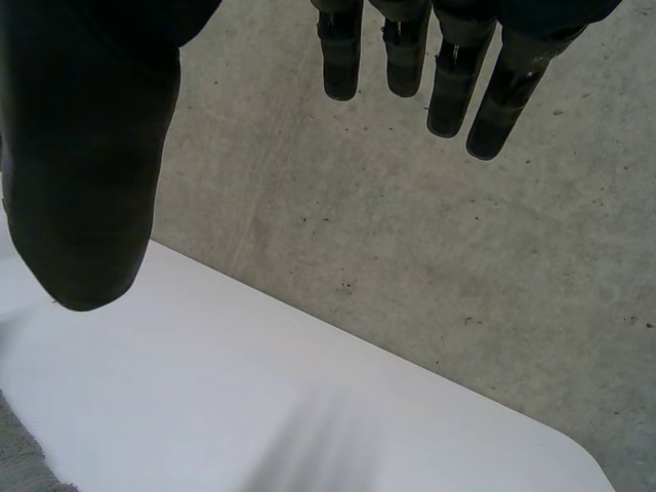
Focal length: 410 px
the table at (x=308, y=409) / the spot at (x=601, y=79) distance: 0.599 meters
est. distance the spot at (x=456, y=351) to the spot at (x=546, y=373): 0.140 meters
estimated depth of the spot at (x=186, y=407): 0.405 meters
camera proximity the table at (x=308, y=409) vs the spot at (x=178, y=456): the spot at (x=178, y=456)
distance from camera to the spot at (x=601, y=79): 0.564 meters
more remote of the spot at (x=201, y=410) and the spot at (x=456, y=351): the spot at (x=456, y=351)
